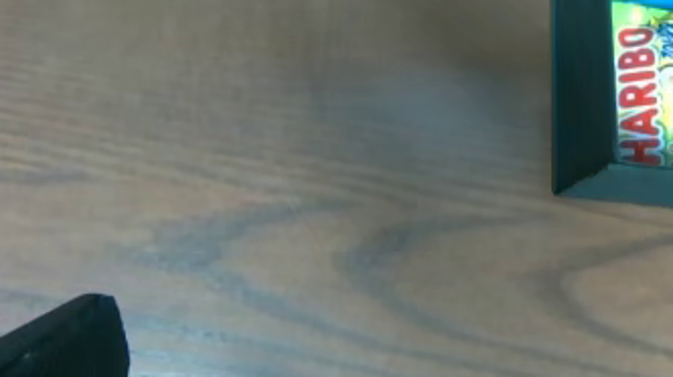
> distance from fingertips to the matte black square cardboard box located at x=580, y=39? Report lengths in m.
0.326
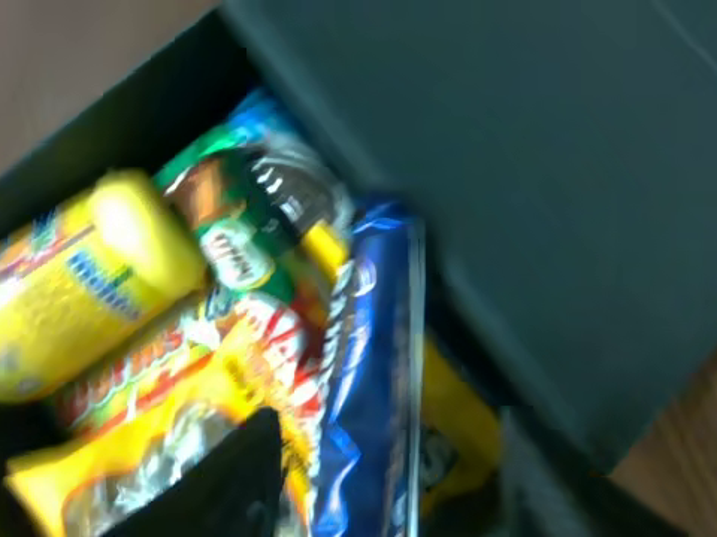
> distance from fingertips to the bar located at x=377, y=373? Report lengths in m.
0.039
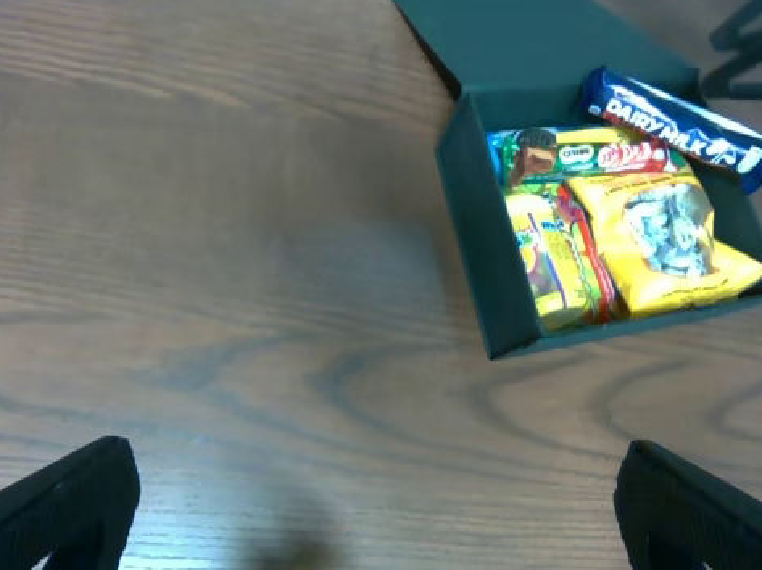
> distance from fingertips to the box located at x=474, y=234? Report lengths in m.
0.310
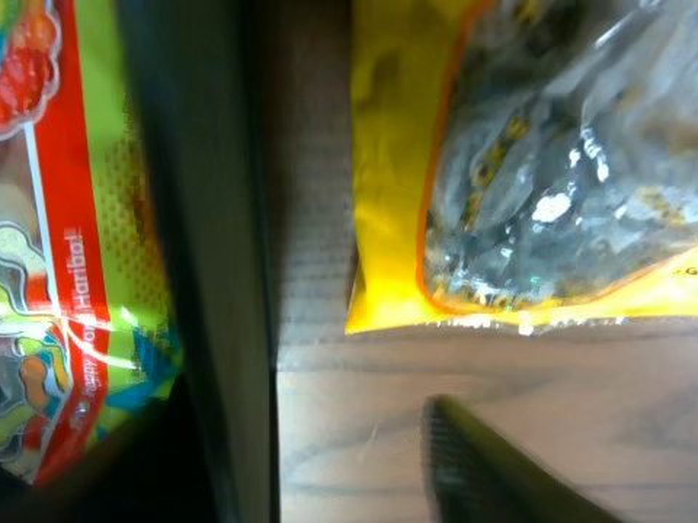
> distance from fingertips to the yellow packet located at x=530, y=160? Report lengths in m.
0.069
